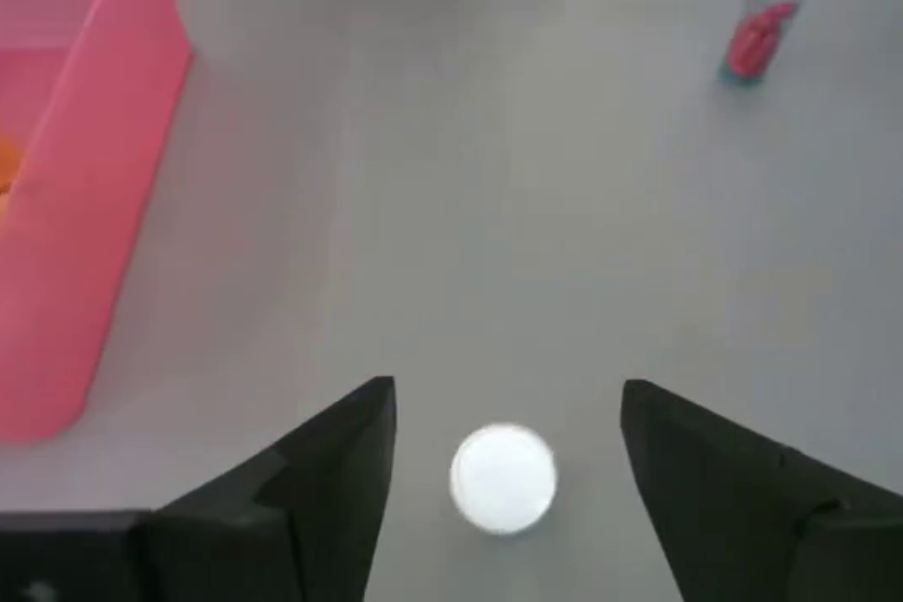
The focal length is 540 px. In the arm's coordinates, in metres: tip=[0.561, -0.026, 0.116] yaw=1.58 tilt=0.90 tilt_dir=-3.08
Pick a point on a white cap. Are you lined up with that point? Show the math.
White cap: at (505, 479)
Spot straight below the gripper: (511, 448)
Error right in the image ≈ -0.001 m
Error up in the image ≈ -0.007 m
Image right, in the arm's axes = (cos(yaw), sin(yaw)) = (cos(1.58), sin(1.58)) = (-0.009, 1.000)
Image up, in the arm's axes = (-sin(yaw), cos(yaw)) = (-1.000, -0.009)
Move = error right × image right + error up × image up = -0.001 × (-0.009, 1.000) + (-0.007) × (-1.000, -0.009) = (0.007, -0.001) m
Target = tip + move = (0.561, -0.026) + (0.007, -0.001) = (0.568, -0.027) m
Length of the move = √(0.007² + (-0.001)²) = 0.007 m
Lined up (within 0.02 m)? 0.007 < 0.02, so yes
